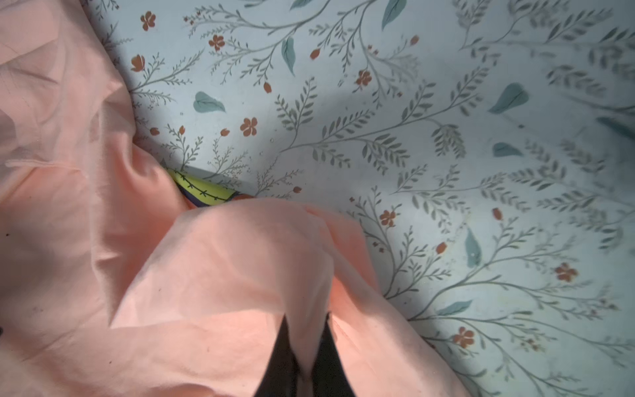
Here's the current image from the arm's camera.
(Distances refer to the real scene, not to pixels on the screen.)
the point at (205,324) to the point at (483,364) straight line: 230mm
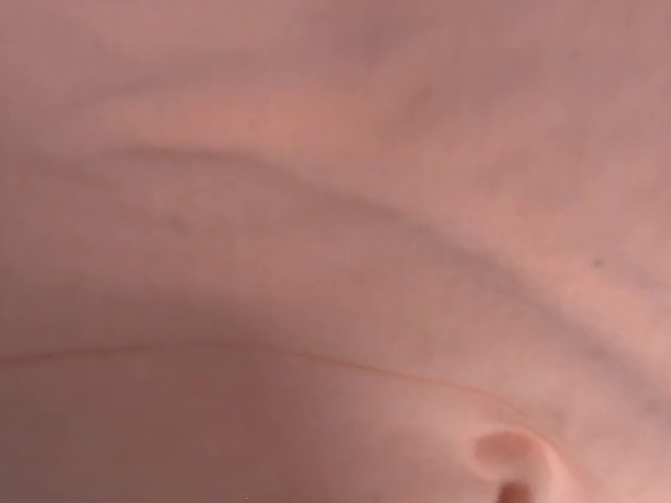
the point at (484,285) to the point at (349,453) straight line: 38mm
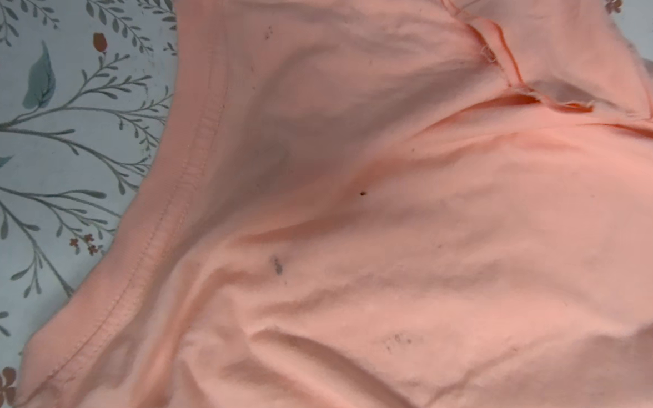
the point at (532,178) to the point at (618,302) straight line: 93mm
